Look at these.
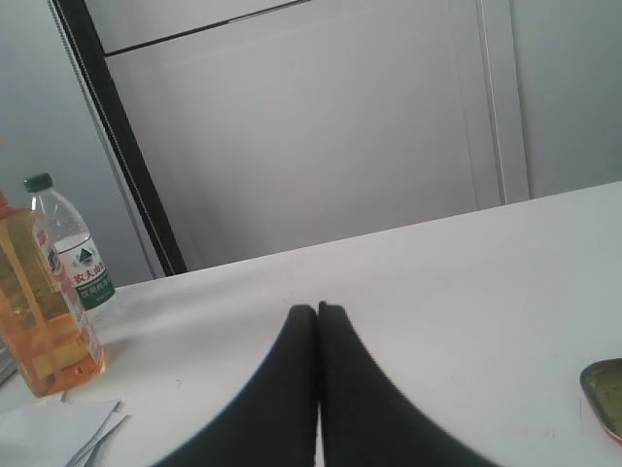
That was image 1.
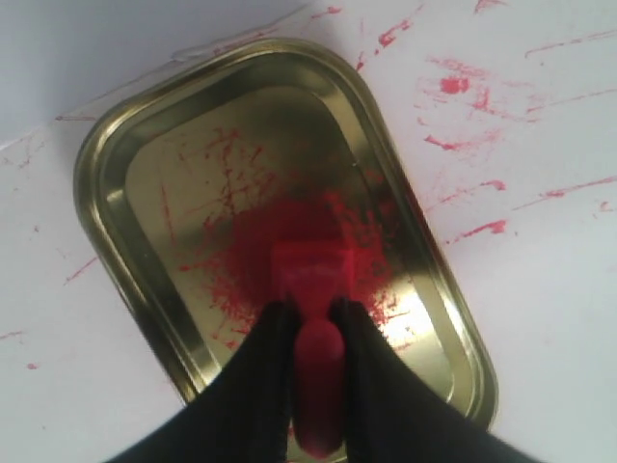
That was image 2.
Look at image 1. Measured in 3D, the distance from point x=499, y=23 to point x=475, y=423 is 0.85 m.
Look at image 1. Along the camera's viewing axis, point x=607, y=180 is 1.05 m out.
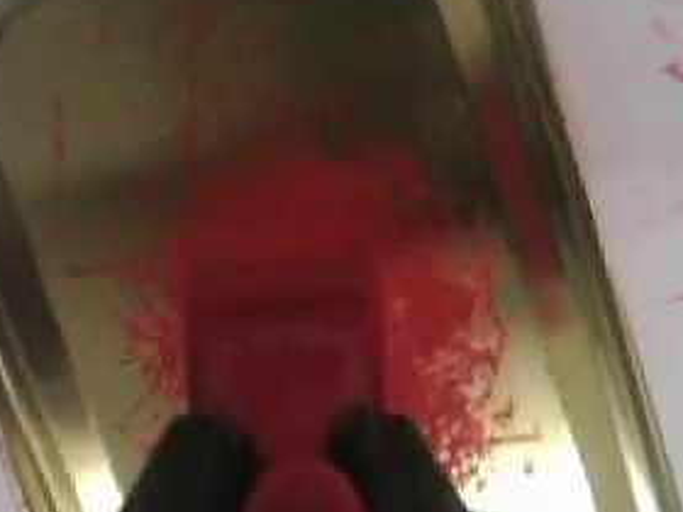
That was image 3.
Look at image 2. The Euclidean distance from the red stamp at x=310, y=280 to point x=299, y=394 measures 0.03 m.
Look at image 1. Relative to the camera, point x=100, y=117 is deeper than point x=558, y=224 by 0.45 m.
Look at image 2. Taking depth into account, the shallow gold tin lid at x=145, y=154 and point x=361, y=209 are 0.06 m apart.
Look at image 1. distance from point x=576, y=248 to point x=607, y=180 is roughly 0.61 m
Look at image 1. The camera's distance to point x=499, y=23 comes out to 0.97 m.
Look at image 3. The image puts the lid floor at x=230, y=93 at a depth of 0.16 m.
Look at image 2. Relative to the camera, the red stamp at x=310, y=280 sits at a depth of 0.11 m.
